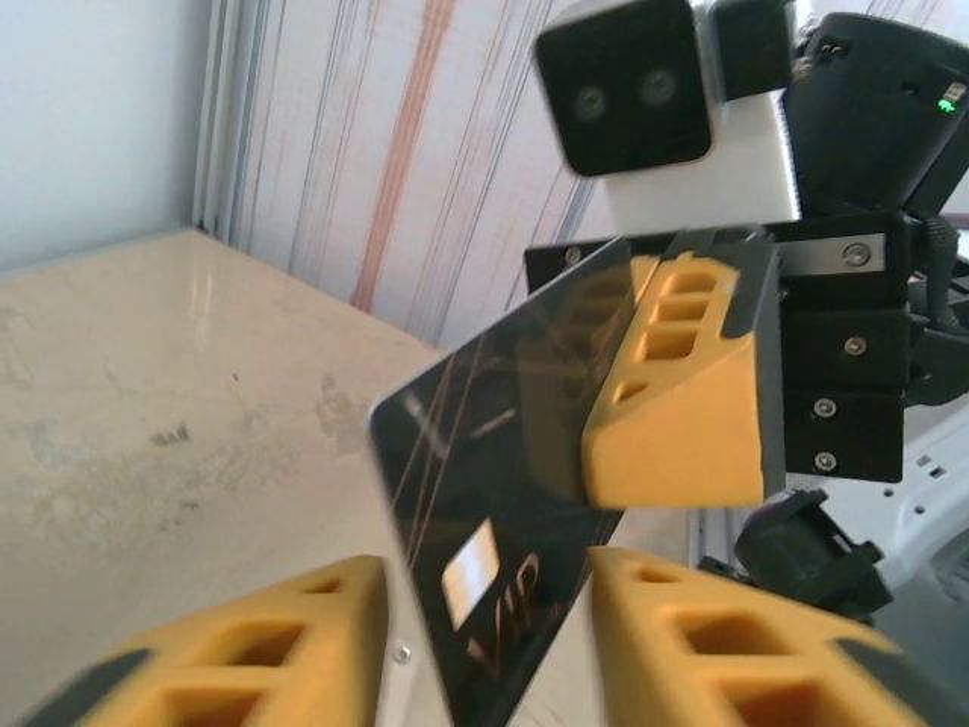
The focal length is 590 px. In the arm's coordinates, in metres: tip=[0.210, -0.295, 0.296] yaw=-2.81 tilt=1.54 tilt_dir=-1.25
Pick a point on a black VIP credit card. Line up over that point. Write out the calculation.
Black VIP credit card: pixel (476, 439)
Where the gripper would land: (483, 575)
Gap right in the picture ≈ -0.010 m
Gap up in the picture ≈ -0.005 m (as if seen from straight overhead; perspective puts the point's pixel above the landing spot)
Picture right, in the arm's axes = (cos(yaw), sin(yaw)) = (cos(-2.81), sin(-2.81)) = (-0.946, -0.326)
Picture up, in the arm's axes = (-sin(yaw), cos(yaw)) = (0.326, -0.946)
Move = gap right × picture right + gap up × picture up = -0.010 × (-0.946, -0.326) + (-0.005) × (0.326, -0.946) = (0.008, 0.008) m
New position = tip + move = (0.210, -0.295) + (0.008, 0.008) = (0.218, -0.287) m
Length of the move = √(0.008² + 0.008²) = 0.011 m
Lined up before the move (within 0.02 m)? 0.011 < 0.02, so yes
